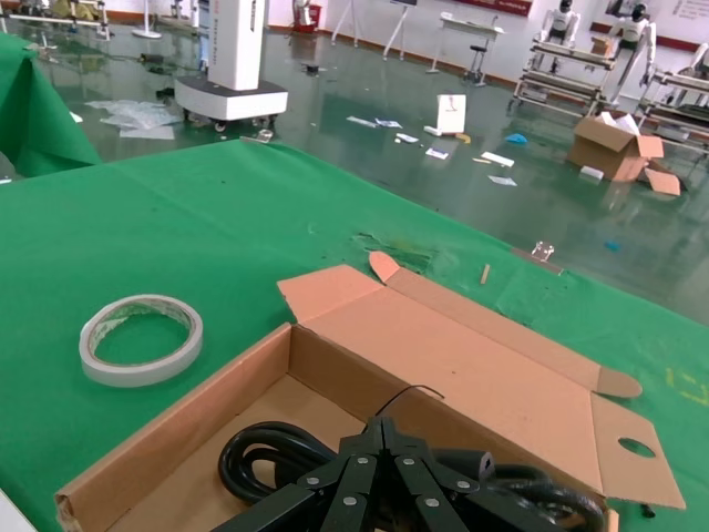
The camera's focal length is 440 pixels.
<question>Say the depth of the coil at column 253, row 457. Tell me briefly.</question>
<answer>I'd say 0.26 m.</answer>
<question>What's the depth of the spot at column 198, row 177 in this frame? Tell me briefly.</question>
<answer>Around 0.63 m.</answer>
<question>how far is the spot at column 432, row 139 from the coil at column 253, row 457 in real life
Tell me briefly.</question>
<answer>Straight line: 3.89 m.</answer>
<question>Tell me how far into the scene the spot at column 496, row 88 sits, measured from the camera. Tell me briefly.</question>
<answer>That's 6.07 m.</answer>
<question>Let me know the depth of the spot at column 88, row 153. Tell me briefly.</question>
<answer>Estimated at 1.16 m.</answer>
